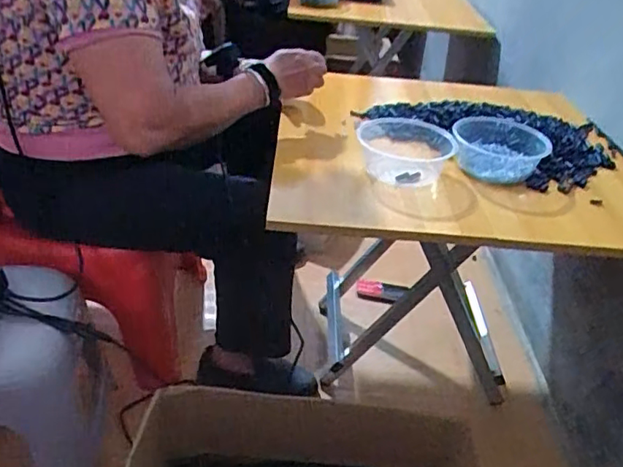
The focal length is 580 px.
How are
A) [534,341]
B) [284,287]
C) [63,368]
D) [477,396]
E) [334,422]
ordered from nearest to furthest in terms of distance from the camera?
[63,368] < [334,422] < [284,287] < [477,396] < [534,341]

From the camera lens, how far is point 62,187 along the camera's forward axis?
1008 mm

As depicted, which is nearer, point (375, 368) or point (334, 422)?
point (334, 422)

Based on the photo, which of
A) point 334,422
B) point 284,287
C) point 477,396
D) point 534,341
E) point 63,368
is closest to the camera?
point 63,368

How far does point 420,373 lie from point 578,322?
0.34 meters

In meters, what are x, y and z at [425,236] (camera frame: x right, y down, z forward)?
(0.150, 0.004, 0.758)

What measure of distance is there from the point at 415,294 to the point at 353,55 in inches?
51.81

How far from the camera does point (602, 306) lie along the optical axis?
1021mm

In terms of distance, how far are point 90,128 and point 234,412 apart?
506mm

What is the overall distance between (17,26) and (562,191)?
85.4cm

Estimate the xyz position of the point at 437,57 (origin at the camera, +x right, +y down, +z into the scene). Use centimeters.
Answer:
(48.0, -67.0, 219.2)

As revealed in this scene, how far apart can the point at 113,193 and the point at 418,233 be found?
0.54 meters

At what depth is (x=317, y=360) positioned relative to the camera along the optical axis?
4.234ft

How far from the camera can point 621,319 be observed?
0.96 meters

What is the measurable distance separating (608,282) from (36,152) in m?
1.00

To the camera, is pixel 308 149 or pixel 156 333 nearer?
pixel 308 149

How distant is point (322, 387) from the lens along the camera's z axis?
118.1cm

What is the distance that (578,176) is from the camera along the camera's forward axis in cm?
89.1

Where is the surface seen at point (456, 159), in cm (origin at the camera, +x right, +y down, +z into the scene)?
(22.7, -11.6, 90.1)

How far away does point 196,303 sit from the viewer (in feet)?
4.60

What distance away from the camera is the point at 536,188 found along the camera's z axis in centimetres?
87.0

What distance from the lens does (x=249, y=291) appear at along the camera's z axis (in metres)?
1.05

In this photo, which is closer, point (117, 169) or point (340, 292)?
point (117, 169)
